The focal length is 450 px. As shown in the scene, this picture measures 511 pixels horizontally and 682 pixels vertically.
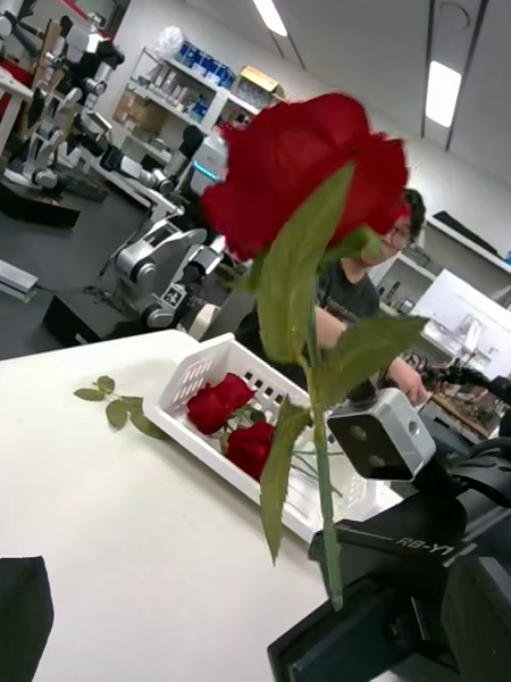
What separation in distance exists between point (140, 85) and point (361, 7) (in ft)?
8.52

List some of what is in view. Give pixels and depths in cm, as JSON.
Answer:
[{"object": "box", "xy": [199, 372], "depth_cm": 76.7}]

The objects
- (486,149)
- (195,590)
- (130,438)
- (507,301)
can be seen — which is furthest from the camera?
(486,149)

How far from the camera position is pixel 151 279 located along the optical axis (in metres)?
2.14

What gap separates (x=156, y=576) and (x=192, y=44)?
6001 millimetres

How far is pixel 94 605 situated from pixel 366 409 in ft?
1.07

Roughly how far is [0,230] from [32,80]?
1.74m

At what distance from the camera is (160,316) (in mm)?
2263

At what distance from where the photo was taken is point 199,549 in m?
0.51

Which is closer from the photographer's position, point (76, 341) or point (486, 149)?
point (76, 341)

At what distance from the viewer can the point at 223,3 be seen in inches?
192.21

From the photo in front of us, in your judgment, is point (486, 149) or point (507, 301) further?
point (486, 149)

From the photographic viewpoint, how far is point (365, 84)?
483.2cm

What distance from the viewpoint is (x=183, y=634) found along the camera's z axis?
0.41m

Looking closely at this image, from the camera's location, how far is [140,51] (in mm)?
5306

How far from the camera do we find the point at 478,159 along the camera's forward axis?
15.896ft

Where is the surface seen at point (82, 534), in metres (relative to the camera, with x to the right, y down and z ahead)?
(-0.174, 0.194, 0.438)

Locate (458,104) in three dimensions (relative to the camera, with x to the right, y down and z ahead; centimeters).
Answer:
(187.9, -220.0, 415.7)
